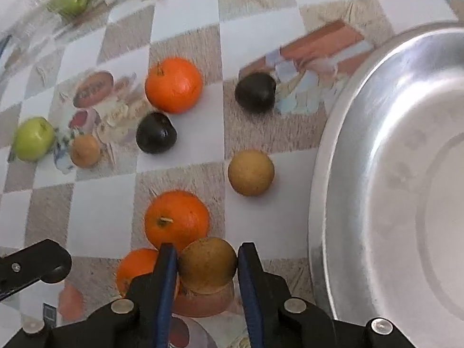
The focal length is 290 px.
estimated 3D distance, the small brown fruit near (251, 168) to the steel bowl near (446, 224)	117 mm
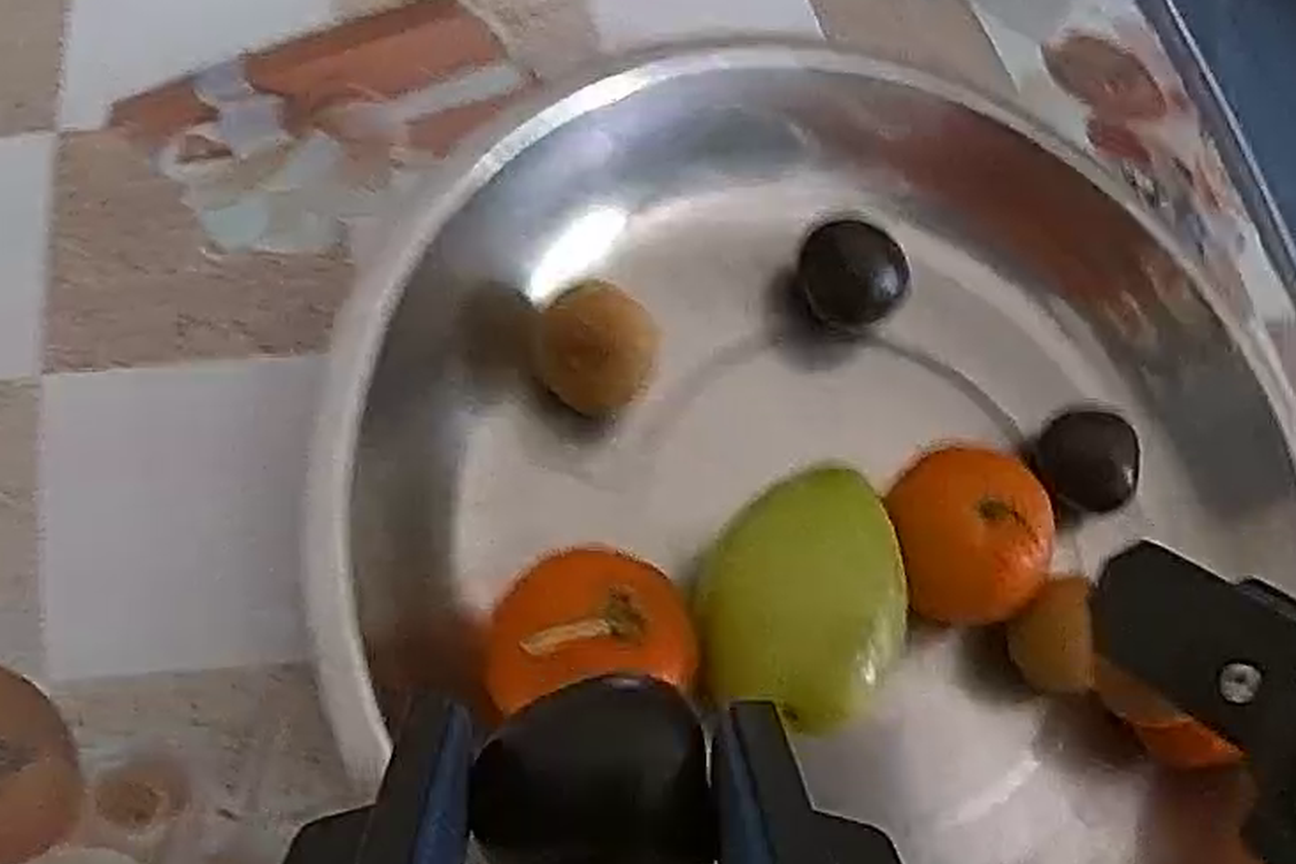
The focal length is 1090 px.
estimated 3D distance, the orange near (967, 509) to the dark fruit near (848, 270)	61 mm
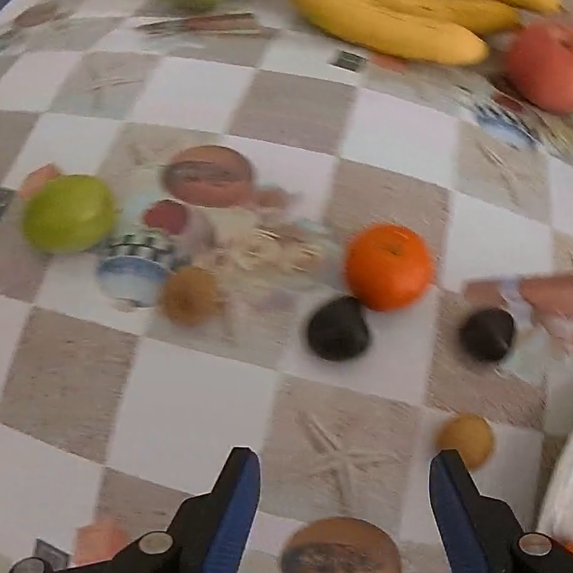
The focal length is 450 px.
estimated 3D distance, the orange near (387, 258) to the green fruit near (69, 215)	147 mm
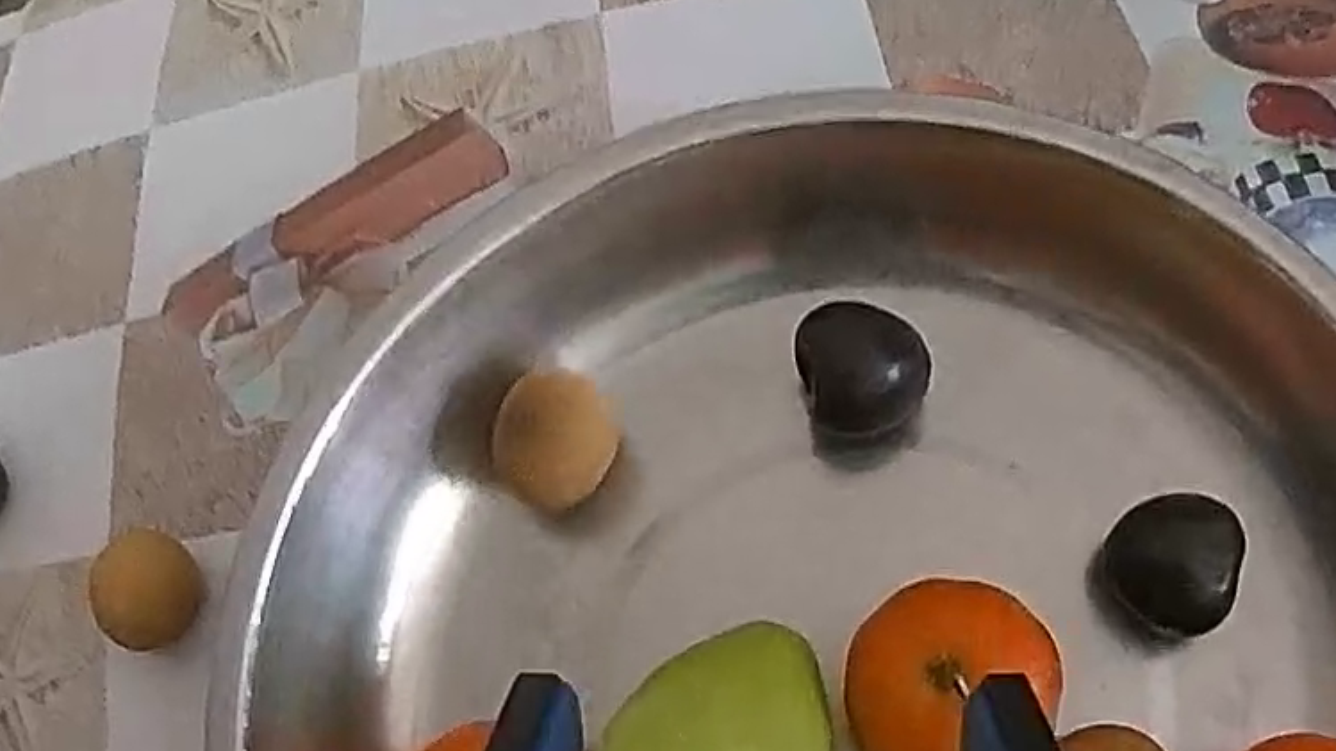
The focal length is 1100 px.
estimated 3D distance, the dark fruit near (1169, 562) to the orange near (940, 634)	48 mm
